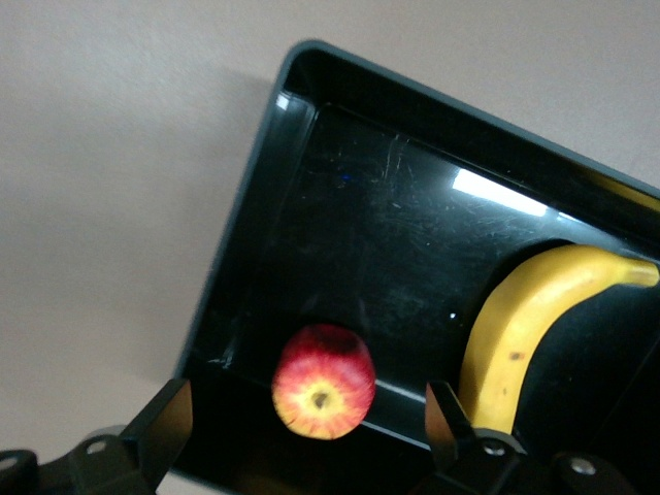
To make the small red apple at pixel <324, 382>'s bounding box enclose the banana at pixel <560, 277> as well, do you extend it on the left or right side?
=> right
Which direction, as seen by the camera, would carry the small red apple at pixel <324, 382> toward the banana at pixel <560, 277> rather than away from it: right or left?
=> right
